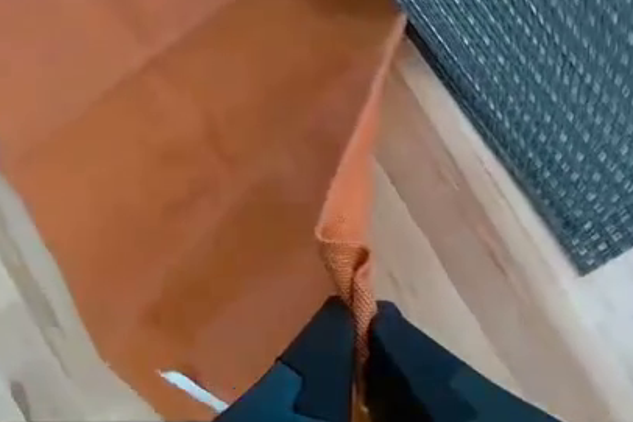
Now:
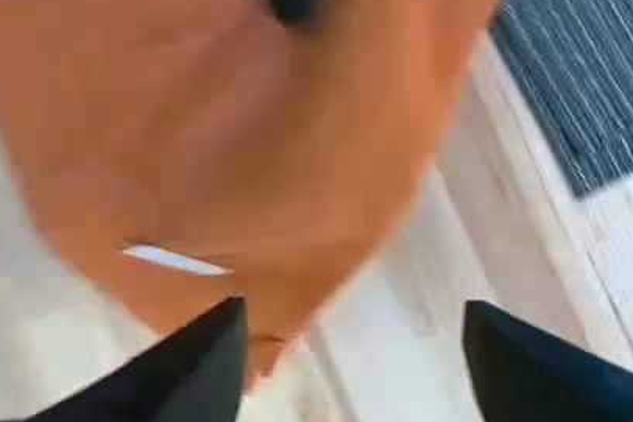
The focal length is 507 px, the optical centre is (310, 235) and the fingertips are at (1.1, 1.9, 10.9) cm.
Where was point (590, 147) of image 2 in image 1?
[587, 221]
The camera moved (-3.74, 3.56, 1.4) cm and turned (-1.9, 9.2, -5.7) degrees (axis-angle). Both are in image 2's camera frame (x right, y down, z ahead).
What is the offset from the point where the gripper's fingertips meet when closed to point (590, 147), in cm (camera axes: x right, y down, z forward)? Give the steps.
Same point in image 1: (587, 221)
Lens distortion: small
With the camera's turn undone = (587, 221) rotated by (1.9, -9.2, 5.7) degrees = (490, 228)
Parallax in x = 490 − 590 = -100 px
Pixels from centre = 490 − 310 = 180 px
Depth = (focal length × move right − pixels from centre × move ahead) ÷ parallax = (507 × (-3.74) − 180 × 1.4) ÷ (-100) = (-1896.18 − 252) ÷ (-100) = -2148.18 ÷ (-100) = 21.5 cm
Right of the camera = (x − centre x) × depth ÷ focal length = (590 − 310) × 21.5 ÷ 507 = 11.9 cm
Down from the camera = (y − centre y) × depth ÷ focal length = (147 − 235) × 21.5 ÷ 507 = -3.7 cm
Offset = (right, down, depth) − fingertips = (11.9, -3.7, 21.5) − (1.1, 1.9, 10.9) = (10.8, -5.6, 10.6) cm
Between the fingers? no
